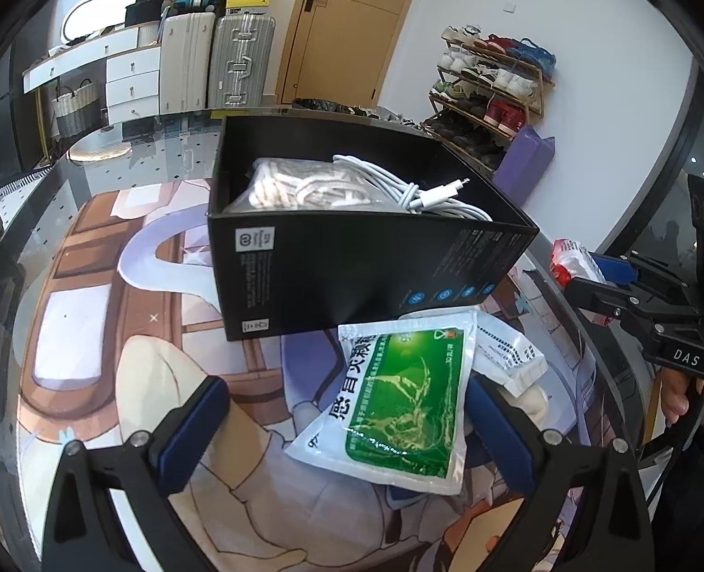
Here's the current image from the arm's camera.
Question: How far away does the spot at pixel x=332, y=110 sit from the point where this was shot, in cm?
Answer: 113.3 cm

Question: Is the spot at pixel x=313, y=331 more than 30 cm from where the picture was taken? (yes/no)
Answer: no

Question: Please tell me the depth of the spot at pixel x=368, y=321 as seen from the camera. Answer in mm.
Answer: 159 mm

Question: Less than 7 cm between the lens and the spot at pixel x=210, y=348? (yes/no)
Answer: no

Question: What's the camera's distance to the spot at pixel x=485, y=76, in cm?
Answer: 106.1 cm

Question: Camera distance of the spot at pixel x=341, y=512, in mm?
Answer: 90 mm

